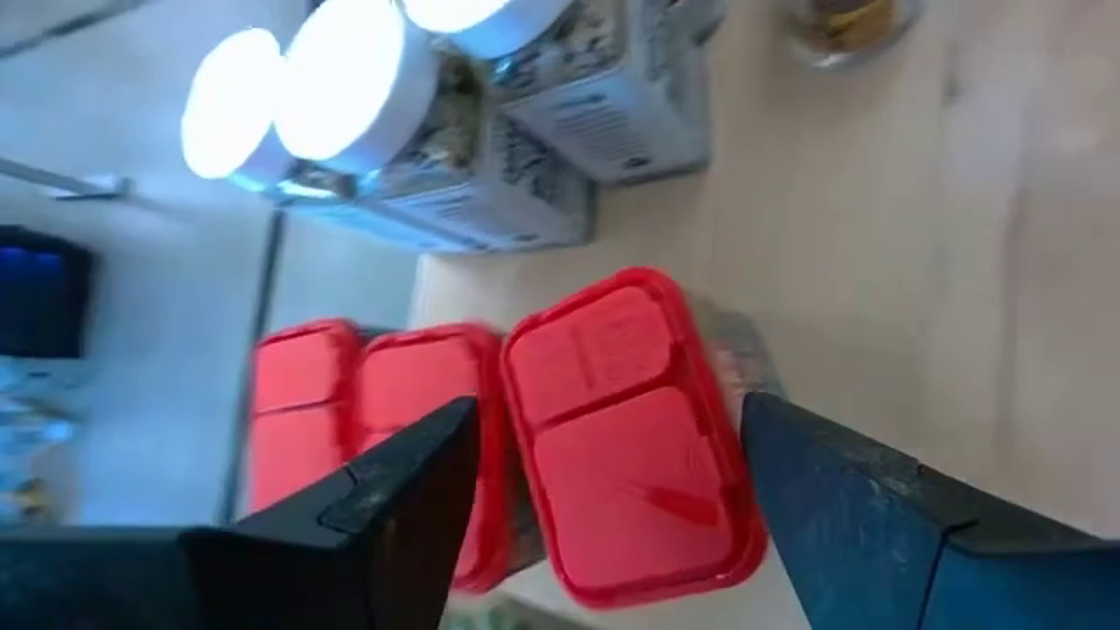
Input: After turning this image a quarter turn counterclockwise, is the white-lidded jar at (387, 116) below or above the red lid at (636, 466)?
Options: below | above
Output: below
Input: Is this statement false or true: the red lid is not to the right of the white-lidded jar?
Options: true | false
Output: false
